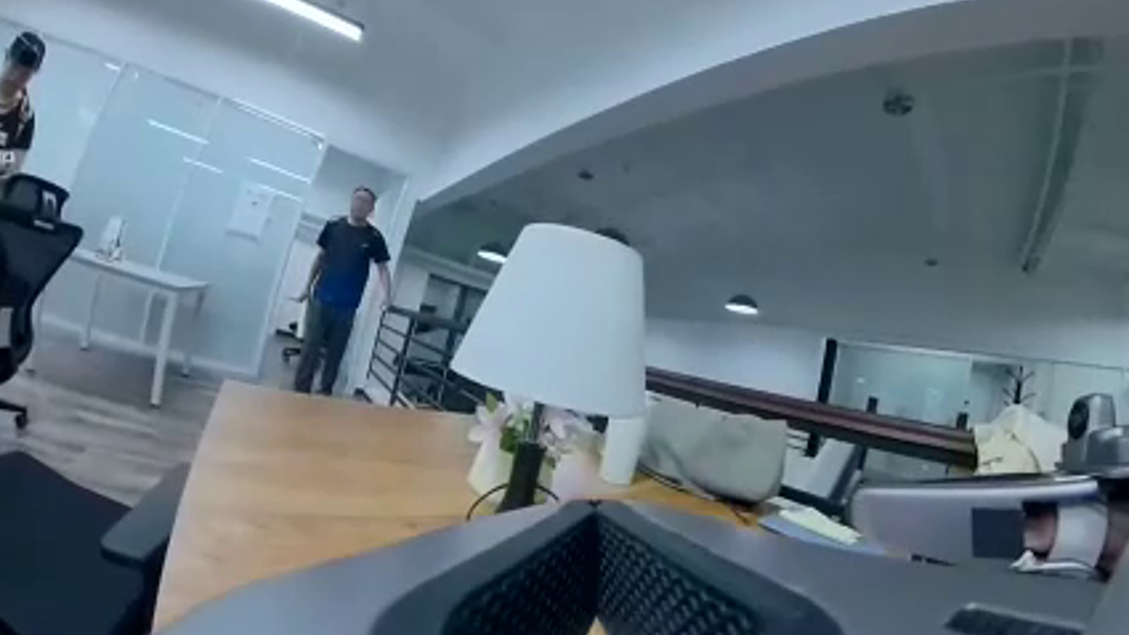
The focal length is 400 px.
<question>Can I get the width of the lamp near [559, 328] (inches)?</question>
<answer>6.8 inches</answer>
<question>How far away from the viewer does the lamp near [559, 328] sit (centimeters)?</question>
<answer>36.1 centimeters</answer>
